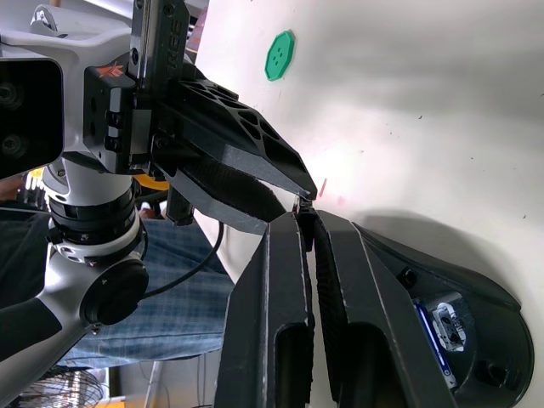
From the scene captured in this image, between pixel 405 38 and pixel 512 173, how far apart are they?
10.4 cm

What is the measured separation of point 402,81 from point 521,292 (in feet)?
0.41

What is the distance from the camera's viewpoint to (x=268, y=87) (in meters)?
0.33

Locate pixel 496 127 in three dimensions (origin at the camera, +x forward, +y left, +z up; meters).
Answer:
(0.143, -0.102, 0.032)

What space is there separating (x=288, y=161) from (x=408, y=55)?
0.425 feet

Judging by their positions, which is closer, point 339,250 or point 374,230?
point 339,250

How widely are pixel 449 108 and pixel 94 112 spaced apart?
0.16 meters

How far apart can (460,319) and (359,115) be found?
0.444 ft

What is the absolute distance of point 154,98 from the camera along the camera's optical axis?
12.7 centimetres

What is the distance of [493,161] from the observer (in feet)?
0.47

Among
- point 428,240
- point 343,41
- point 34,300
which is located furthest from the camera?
point 34,300

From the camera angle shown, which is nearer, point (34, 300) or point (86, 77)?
point (86, 77)

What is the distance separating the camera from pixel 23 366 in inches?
10.46

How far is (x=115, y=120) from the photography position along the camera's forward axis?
12.5cm

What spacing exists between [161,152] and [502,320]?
0.15 m

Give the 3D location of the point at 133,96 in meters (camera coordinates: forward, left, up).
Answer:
(0.122, 0.049, 0.038)

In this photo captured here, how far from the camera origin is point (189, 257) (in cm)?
89.5

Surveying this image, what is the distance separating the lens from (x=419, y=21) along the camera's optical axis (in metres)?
0.18

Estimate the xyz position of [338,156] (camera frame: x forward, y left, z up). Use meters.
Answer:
(0.229, -0.050, 0.029)

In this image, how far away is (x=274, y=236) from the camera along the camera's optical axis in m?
0.08

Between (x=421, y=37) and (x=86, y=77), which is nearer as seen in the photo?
(x=86, y=77)

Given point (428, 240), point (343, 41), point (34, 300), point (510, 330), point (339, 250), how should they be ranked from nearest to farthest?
point (339, 250)
point (510, 330)
point (428, 240)
point (343, 41)
point (34, 300)

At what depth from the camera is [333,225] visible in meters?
0.08
